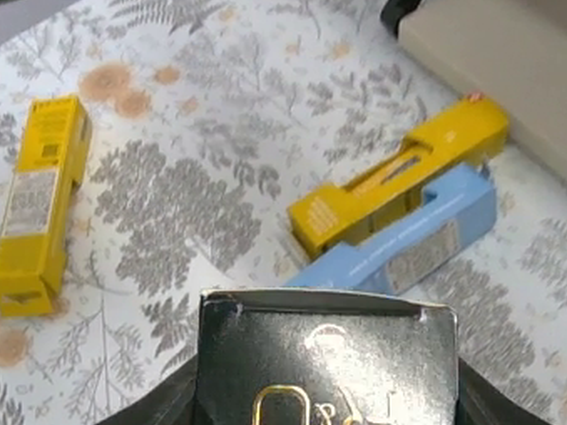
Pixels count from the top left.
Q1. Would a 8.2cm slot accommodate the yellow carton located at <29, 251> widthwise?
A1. yes

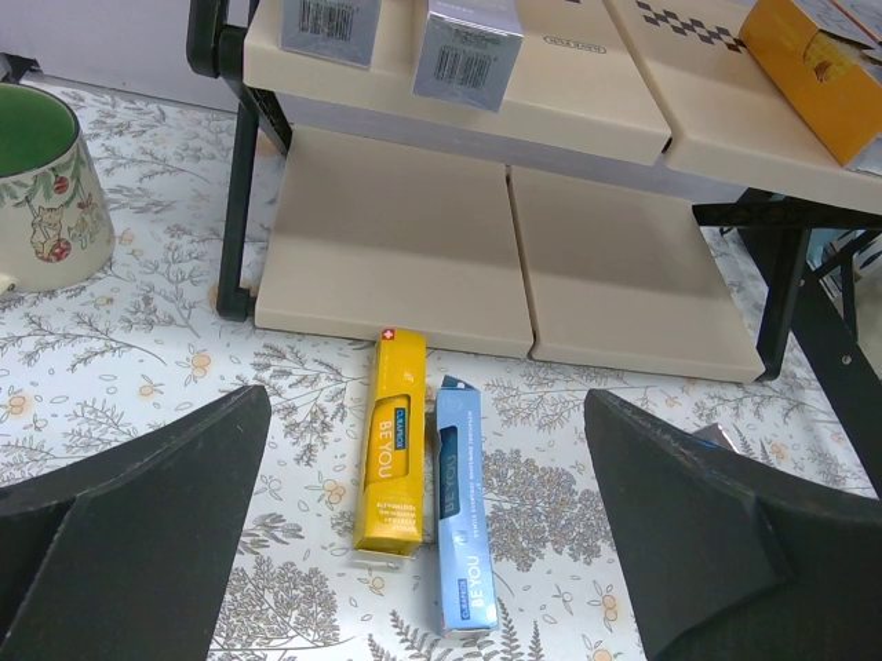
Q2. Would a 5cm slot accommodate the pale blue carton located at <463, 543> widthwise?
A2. yes

